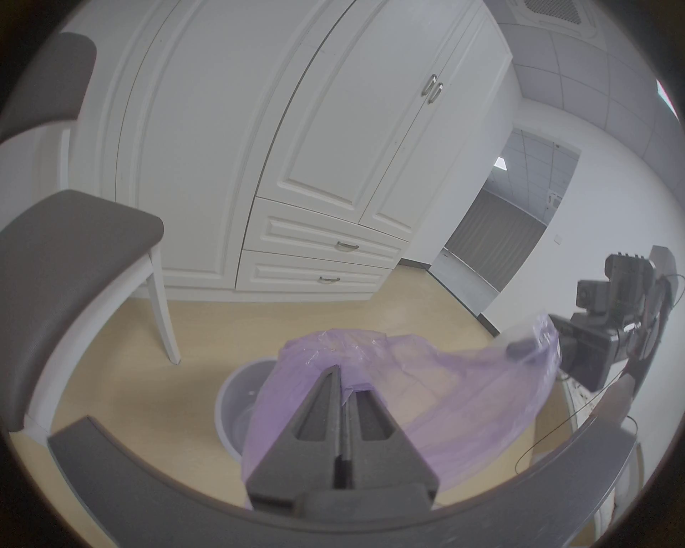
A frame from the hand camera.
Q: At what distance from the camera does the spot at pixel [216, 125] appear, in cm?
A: 30.7 centimetres.
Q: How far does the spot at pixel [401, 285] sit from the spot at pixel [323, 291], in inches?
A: 38.3 inches.
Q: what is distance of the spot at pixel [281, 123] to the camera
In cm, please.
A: 37.8 centimetres.
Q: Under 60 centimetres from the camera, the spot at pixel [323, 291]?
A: No.
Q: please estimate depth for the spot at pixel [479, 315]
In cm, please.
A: 187.9 centimetres.
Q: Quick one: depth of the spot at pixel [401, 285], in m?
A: 1.635 metres.
